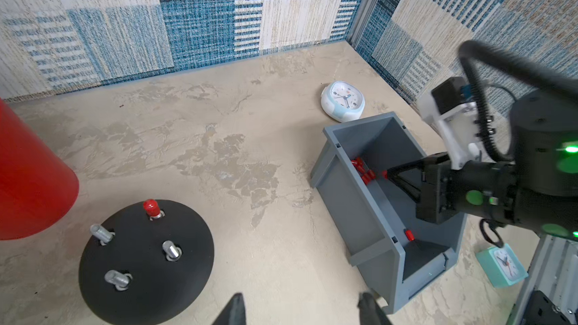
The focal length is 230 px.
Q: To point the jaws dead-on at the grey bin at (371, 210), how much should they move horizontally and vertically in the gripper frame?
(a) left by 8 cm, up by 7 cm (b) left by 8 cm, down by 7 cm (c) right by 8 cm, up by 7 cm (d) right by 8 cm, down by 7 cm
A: (d)
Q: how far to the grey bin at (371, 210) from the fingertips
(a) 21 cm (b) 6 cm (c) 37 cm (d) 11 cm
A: (a)
